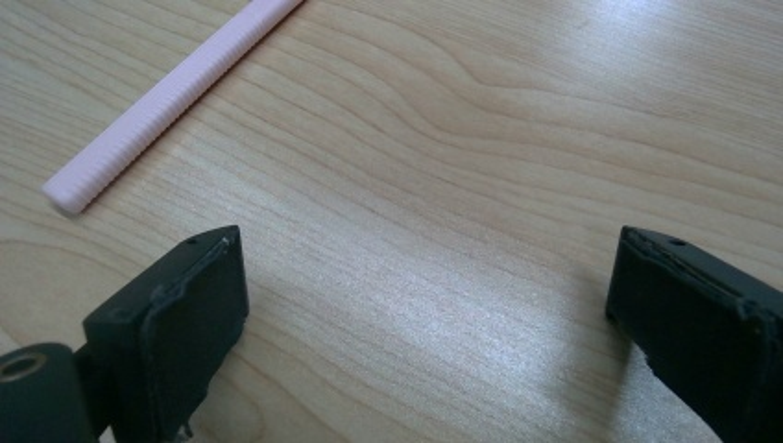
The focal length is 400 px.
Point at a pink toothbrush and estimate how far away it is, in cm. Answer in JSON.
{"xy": [85, 176], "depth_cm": 11.2}
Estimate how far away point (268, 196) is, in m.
0.115
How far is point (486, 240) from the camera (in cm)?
10.8
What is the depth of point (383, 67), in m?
0.138
